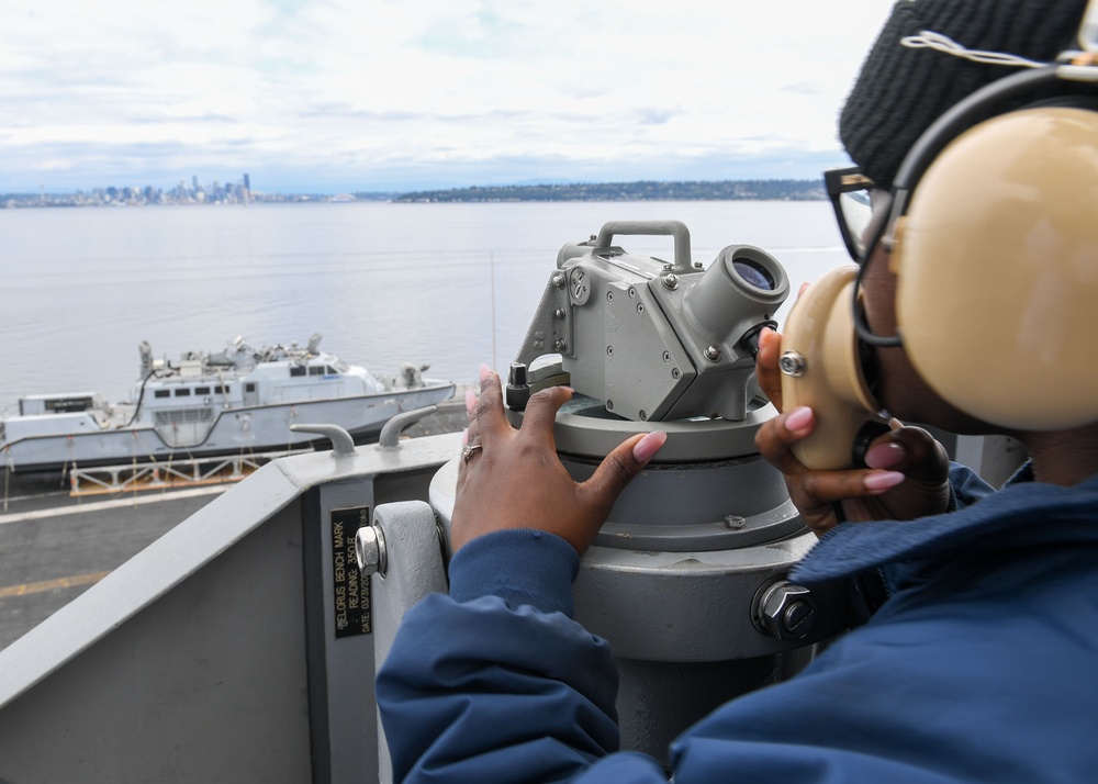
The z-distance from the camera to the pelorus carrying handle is 1.07 metres.
